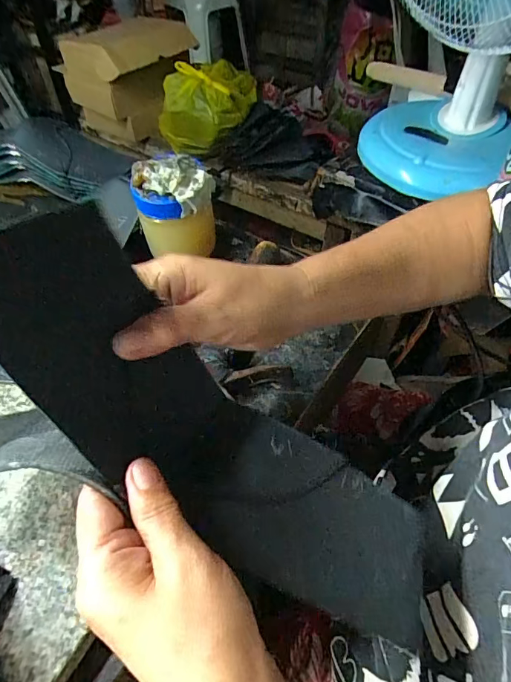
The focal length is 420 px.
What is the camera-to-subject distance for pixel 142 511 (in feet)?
0.65

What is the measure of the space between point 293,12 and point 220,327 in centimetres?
260.8

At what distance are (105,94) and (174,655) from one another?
130.7 cm

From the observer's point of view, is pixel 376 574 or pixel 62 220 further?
pixel 62 220

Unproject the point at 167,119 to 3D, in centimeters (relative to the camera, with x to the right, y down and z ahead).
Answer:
(-22.4, -56.1, 107.5)

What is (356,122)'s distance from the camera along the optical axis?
6.286 ft

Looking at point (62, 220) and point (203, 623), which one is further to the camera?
point (62, 220)

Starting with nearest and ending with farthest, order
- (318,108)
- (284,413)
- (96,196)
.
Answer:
(284,413), (96,196), (318,108)

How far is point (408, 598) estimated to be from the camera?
22.9 cm

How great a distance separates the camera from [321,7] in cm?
163.9

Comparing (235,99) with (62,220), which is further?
(235,99)

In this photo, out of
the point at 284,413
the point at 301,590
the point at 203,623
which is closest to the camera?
the point at 203,623

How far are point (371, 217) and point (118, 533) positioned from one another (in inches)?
26.02

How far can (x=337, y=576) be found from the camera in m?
0.23

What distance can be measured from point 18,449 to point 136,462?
58mm

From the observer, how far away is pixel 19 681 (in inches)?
9.17

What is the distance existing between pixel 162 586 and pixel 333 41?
2.19 meters

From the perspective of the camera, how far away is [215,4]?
6.993ft

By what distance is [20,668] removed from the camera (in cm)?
23.6

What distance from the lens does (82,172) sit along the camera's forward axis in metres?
0.57

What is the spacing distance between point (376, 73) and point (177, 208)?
74.1 centimetres

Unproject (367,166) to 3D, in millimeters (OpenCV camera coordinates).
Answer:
(187, -292, 709)

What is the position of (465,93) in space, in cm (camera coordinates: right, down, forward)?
(33.7, -39.8, 67.9)
